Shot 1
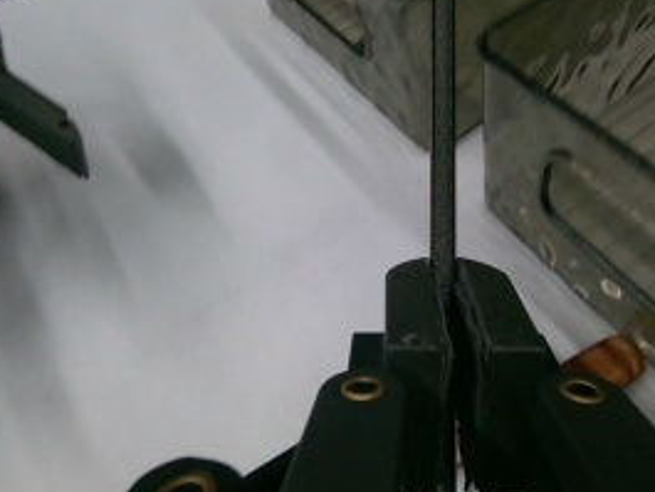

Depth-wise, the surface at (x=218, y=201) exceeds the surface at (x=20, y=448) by 39 mm.
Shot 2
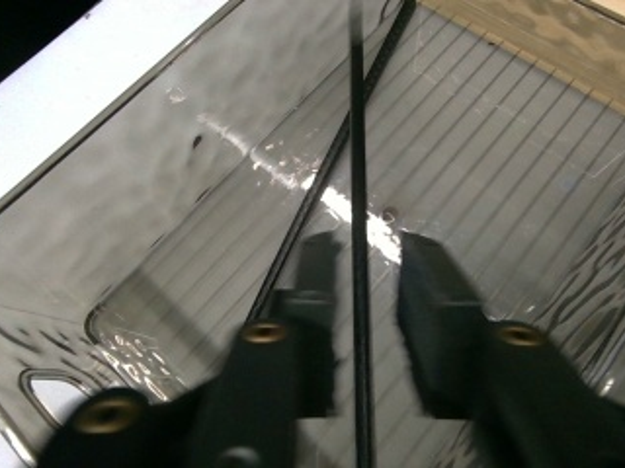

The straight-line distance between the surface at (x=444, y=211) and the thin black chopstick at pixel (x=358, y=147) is 51 mm.
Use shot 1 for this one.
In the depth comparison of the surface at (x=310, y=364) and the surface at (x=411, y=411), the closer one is the surface at (x=411, y=411).
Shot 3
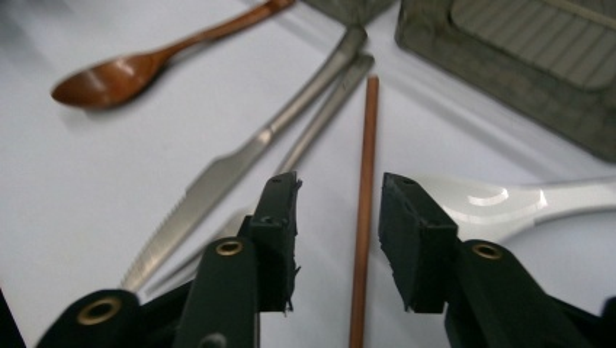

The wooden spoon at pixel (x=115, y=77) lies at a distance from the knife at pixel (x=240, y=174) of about 123 mm.
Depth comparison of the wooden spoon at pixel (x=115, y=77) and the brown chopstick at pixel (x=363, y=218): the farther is the wooden spoon.
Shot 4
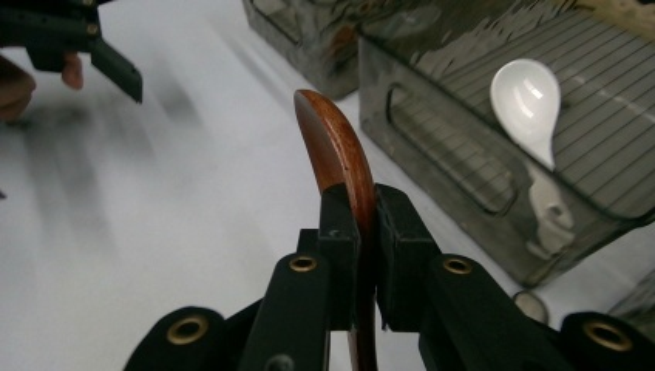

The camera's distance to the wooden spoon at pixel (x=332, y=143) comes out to 97 mm.
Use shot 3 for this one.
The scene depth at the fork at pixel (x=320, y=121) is 190 mm.
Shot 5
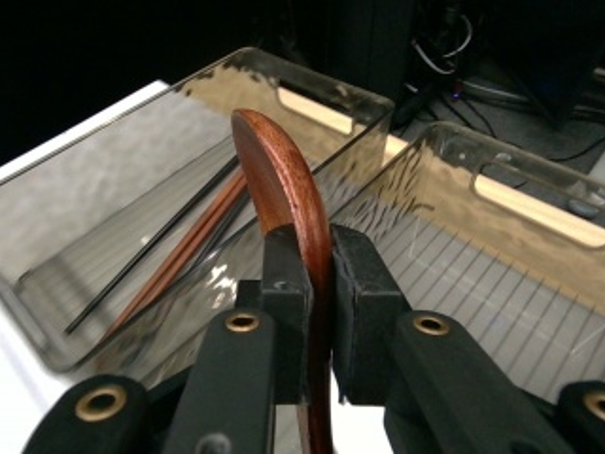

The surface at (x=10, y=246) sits 275 mm from the camera.
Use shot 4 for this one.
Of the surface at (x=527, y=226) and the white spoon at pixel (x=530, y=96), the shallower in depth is the surface at (x=527, y=226).
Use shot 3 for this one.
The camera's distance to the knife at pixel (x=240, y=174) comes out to 179 mm.
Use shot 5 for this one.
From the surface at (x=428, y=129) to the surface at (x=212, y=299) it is 173 mm.
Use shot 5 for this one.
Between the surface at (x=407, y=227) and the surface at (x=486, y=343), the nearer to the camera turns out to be the surface at (x=486, y=343).
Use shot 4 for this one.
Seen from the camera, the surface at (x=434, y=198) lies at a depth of 200 mm.
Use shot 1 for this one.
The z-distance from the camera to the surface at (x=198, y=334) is 216 mm.
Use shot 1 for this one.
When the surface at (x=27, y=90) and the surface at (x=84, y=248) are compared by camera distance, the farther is the surface at (x=84, y=248).
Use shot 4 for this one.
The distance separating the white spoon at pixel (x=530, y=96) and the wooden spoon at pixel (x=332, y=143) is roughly 190 mm.
